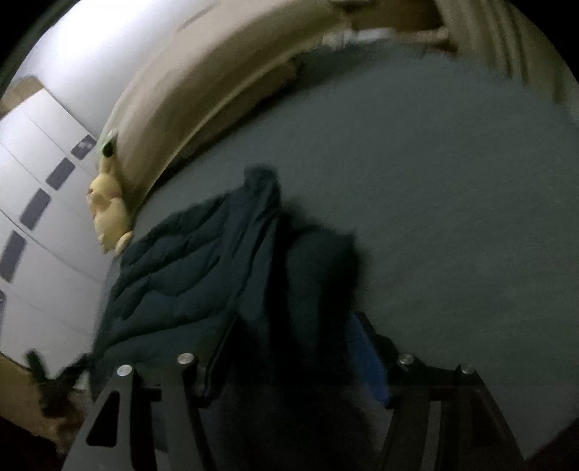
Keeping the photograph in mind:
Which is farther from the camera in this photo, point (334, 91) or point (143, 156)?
point (143, 156)

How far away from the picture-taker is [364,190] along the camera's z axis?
0.258 metres

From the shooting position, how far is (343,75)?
54.6 centimetres

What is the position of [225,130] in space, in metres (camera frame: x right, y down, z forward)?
(-0.220, -0.407, 0.638)

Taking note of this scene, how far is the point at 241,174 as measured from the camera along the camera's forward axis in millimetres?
422

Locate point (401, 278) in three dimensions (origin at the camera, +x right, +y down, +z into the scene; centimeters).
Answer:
(9.7, 2.1, 18.5)

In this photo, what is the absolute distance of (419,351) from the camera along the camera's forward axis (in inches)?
5.78

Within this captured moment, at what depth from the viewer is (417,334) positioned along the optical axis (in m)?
0.155

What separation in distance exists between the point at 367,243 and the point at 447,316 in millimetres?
108

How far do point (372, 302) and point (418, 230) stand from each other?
86 mm

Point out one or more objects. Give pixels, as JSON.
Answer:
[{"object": "jacket", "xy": [188, 268]}]

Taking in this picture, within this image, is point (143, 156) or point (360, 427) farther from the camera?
point (143, 156)

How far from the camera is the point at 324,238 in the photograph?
204 mm

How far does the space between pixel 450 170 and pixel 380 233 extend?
0.131 meters

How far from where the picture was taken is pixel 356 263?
214 millimetres

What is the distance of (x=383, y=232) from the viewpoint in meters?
0.218

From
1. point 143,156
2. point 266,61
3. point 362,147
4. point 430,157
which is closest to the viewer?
point 430,157

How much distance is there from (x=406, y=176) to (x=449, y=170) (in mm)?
59
